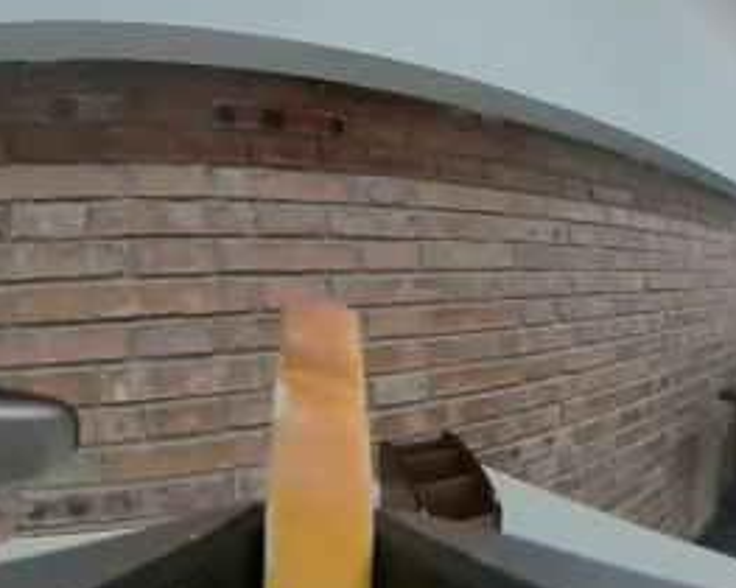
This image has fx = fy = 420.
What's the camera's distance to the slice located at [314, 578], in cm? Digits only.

7.8

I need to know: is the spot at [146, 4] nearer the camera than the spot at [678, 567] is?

no

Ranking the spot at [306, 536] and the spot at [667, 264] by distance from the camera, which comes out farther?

spot at [667, 264]

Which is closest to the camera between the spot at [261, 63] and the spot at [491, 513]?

spot at [491, 513]

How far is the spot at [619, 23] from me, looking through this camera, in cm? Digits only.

92.3

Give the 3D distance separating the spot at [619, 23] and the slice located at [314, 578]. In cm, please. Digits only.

132.4

